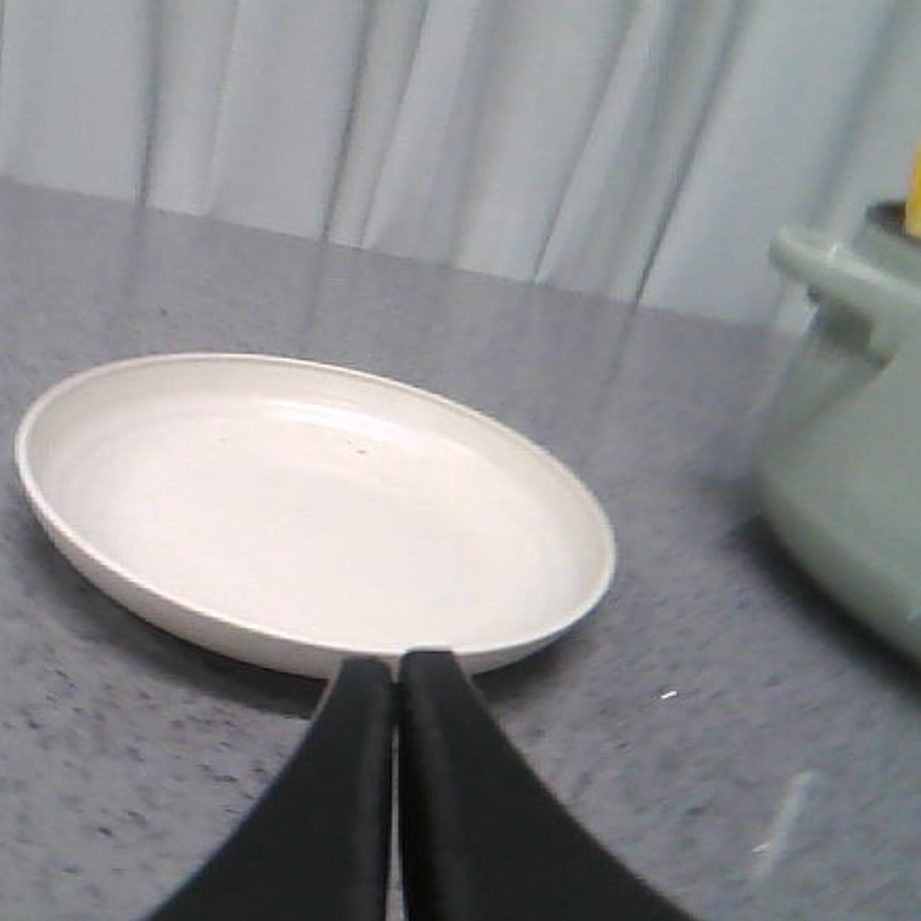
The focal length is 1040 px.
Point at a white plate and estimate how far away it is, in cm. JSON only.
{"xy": [312, 506], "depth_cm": 36.7}
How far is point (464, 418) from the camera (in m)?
0.42
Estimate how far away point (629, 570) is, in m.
0.39
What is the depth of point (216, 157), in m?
0.71
